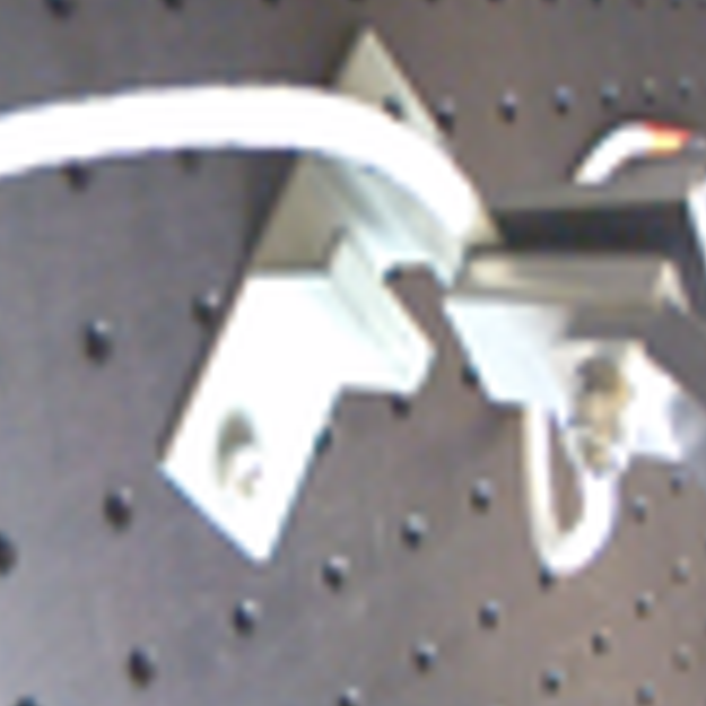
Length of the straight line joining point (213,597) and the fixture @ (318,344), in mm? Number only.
45
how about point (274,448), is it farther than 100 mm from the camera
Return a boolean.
True
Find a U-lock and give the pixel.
Can't see any U-lock
